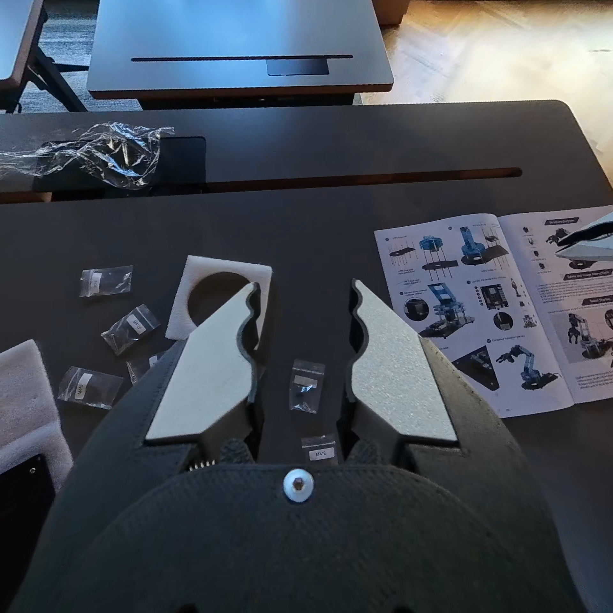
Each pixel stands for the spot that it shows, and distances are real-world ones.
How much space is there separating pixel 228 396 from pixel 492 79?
3151 millimetres

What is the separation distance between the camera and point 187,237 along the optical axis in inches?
14.91

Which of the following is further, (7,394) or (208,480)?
(7,394)

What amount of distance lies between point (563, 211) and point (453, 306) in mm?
276

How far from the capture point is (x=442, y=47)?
216.6 centimetres

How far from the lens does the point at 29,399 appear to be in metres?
0.303

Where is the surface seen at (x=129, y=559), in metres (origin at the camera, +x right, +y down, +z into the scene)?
(-0.029, 0.041, 0.042)

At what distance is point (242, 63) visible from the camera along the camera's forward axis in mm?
1064

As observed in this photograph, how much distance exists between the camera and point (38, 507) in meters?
0.268

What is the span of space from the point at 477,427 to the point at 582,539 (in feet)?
1.399

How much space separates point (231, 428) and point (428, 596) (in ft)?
0.163

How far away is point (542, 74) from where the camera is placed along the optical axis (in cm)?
213.7

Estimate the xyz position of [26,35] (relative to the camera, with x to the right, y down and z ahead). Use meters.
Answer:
(-1.118, -1.083, 1.028)

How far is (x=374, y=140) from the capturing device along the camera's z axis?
0.452 m

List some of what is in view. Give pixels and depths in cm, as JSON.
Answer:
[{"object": "booklet", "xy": [464, 299], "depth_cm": 36.5}, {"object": "foam sheet", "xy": [23, 397], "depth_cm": 30.3}, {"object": "dark table", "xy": [299, 229], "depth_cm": 39.3}]

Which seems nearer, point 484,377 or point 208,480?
point 208,480

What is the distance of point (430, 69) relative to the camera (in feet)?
6.823

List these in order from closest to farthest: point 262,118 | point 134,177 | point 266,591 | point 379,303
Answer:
point 266,591 → point 379,303 → point 134,177 → point 262,118
